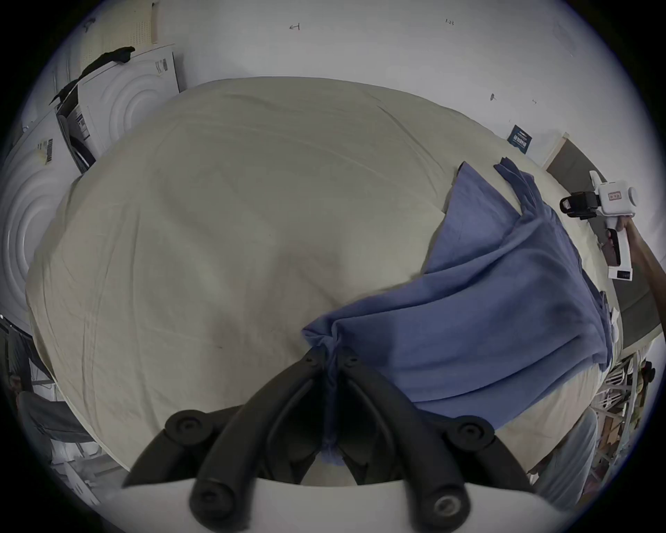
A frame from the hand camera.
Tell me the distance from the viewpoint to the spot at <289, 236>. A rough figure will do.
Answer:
around 5 inches
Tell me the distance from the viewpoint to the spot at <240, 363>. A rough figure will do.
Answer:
around 4 inches
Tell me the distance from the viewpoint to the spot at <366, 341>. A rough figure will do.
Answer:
around 4 inches
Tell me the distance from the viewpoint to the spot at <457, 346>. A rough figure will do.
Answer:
around 5 inches
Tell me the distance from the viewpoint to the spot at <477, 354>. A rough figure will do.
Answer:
around 5 inches
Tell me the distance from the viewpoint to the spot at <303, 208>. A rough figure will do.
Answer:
around 6 inches
